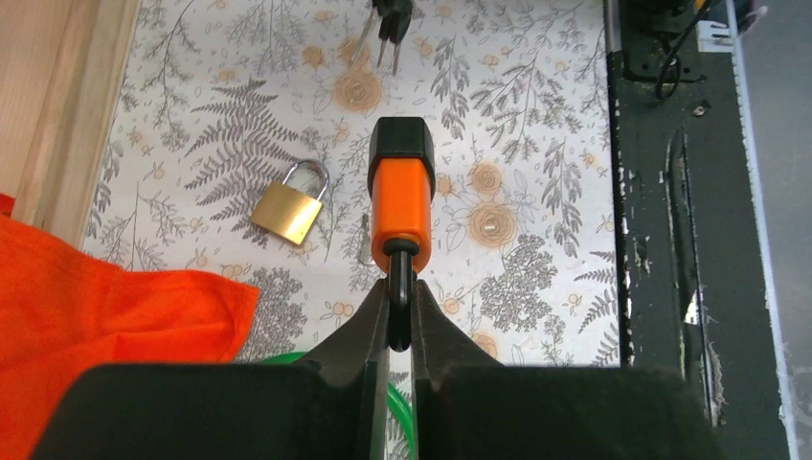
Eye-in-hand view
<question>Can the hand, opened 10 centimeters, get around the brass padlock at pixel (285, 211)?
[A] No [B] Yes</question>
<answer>B</answer>
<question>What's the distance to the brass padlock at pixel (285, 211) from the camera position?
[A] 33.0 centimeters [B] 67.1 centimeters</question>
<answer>A</answer>
